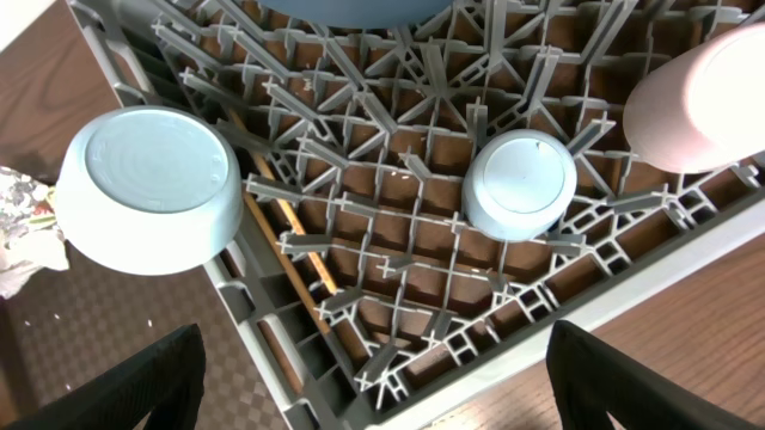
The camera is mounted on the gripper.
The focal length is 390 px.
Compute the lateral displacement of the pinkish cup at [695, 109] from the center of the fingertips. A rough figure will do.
15 cm right
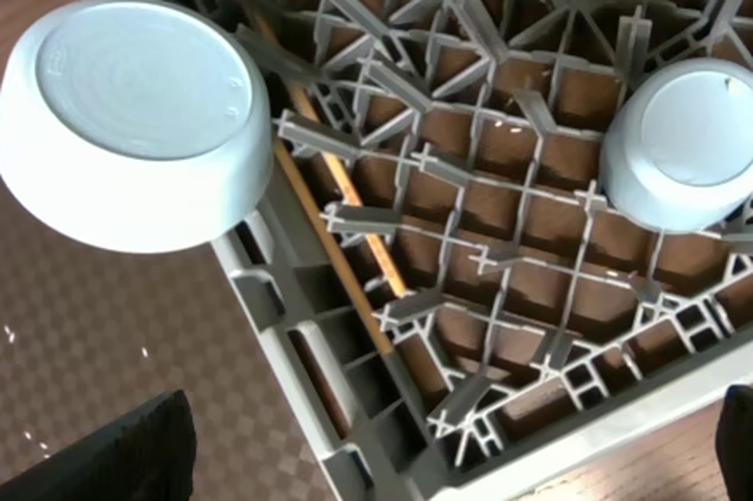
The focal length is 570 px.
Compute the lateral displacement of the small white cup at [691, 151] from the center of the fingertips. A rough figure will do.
9 cm right
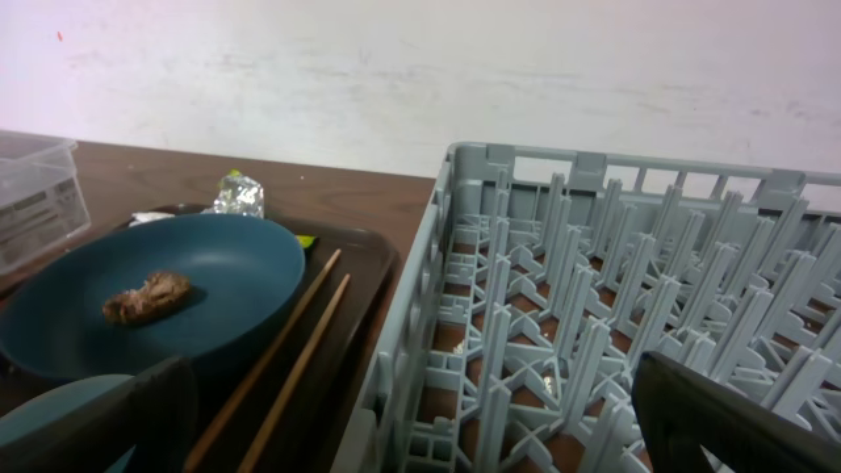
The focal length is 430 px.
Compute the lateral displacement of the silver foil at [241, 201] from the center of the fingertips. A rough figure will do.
20 cm left
